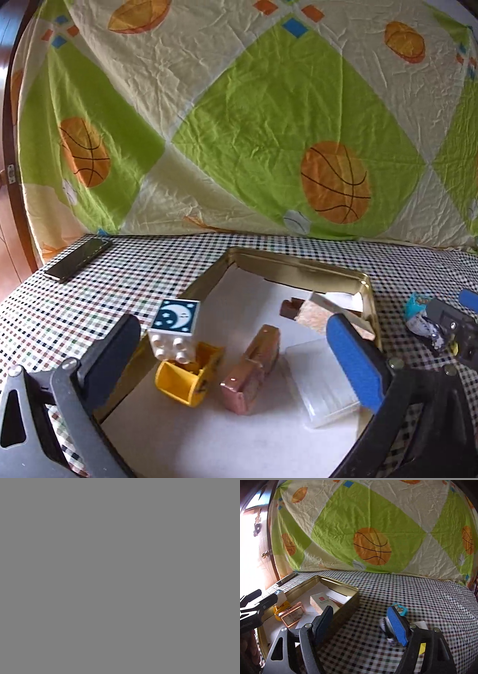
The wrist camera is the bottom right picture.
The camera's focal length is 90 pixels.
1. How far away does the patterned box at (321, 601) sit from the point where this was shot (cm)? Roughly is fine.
20 cm
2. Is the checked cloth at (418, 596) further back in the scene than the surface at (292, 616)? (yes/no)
yes
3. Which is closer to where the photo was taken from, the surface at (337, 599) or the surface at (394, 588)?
the surface at (337, 599)
